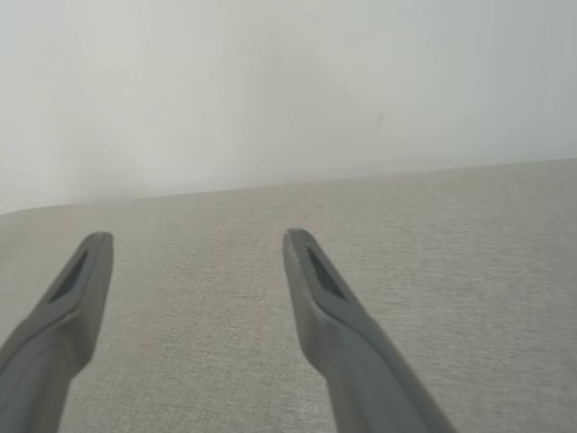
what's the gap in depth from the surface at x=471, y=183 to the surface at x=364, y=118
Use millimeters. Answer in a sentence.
The additional distance from the camera to the surface at x=364, y=118, beyond the surface at x=471, y=183, is 171mm.
